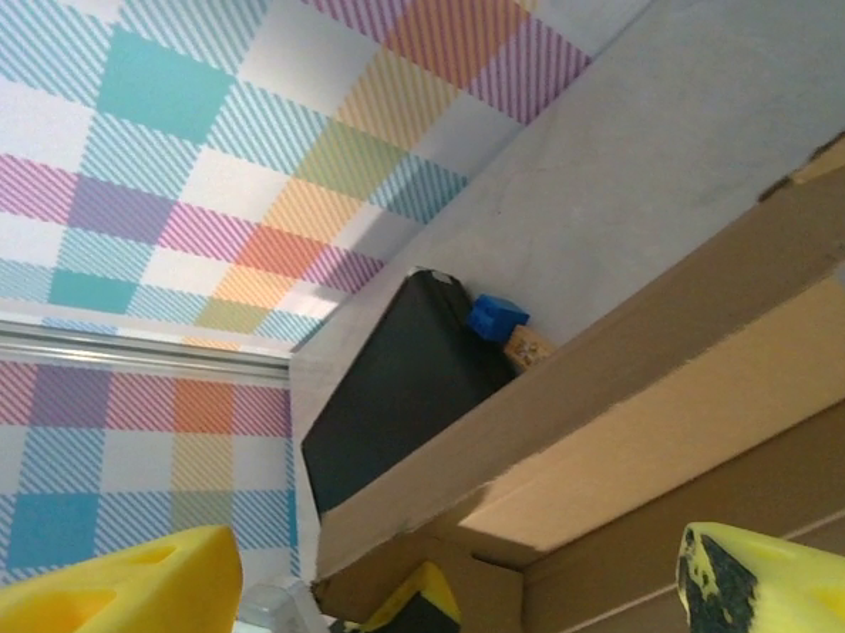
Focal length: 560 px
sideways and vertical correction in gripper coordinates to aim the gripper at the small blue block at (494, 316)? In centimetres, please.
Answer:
right: 3.6 centimeters and down: 12.3 centimeters
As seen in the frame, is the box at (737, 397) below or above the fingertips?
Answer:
above
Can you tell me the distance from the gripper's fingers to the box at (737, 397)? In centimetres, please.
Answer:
around 23.4 centimeters
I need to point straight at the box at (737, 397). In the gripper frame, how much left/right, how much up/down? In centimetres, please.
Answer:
right: 14.2 centimeters and down: 7.5 centimeters
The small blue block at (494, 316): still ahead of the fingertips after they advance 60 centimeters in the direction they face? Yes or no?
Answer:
no
